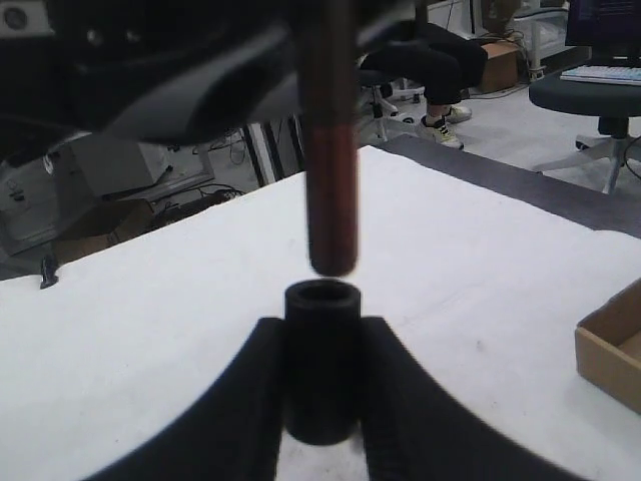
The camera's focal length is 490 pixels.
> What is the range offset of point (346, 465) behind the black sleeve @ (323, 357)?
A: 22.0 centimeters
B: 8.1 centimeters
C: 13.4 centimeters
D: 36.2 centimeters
A
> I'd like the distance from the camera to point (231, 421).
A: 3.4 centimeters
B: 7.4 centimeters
B
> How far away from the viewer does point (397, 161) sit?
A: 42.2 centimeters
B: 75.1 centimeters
B
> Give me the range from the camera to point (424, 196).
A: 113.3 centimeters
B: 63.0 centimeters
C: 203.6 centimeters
B
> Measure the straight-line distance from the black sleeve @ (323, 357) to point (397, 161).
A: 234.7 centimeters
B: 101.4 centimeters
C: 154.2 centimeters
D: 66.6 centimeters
D
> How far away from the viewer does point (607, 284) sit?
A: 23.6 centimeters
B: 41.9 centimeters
B
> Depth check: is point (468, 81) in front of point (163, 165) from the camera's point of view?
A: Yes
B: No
A
